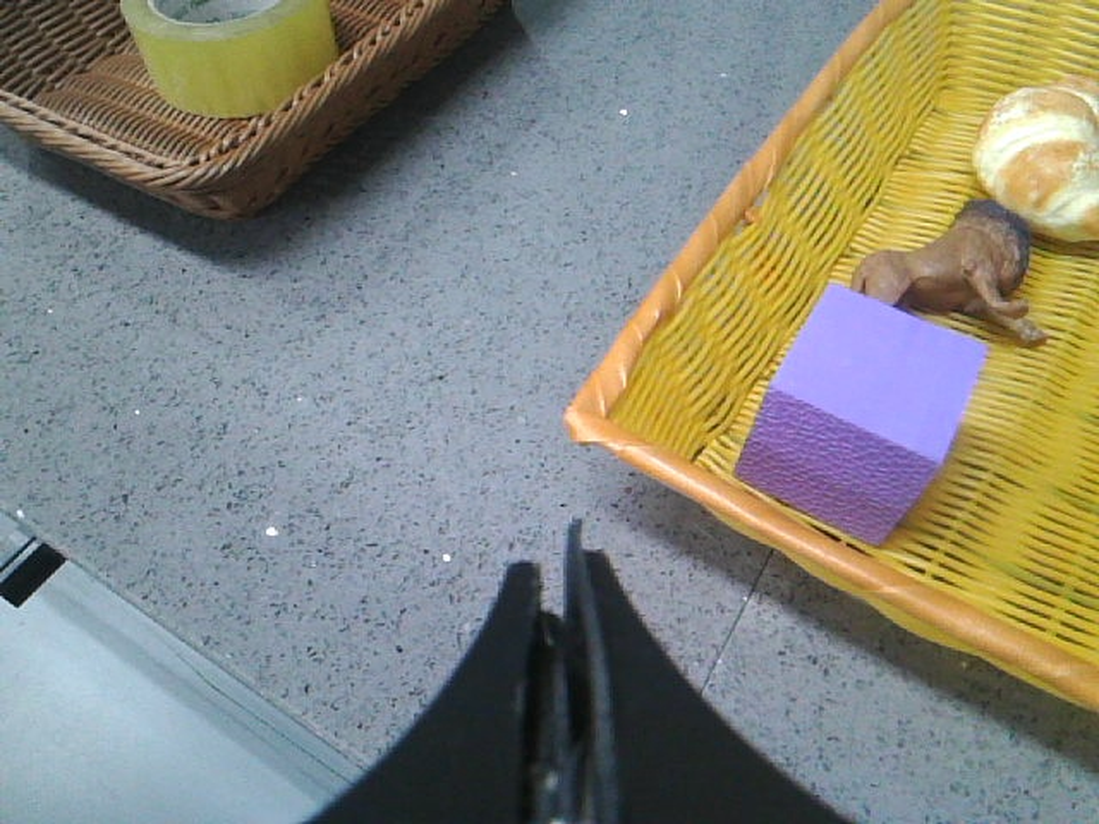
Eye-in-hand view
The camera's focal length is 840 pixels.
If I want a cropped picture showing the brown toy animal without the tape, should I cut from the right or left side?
left
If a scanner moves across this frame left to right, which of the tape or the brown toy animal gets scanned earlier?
the tape
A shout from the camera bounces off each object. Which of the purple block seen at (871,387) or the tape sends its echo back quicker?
the purple block
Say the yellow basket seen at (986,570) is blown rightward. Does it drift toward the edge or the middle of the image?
the edge
